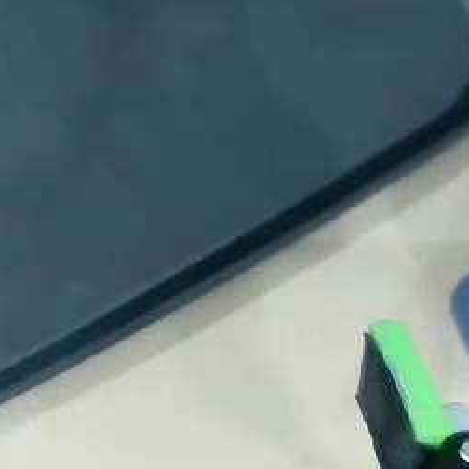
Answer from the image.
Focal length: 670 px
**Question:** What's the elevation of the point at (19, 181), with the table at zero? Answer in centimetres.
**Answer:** Relative to the table, the height of the point at (19, 181) is 0.0 cm.

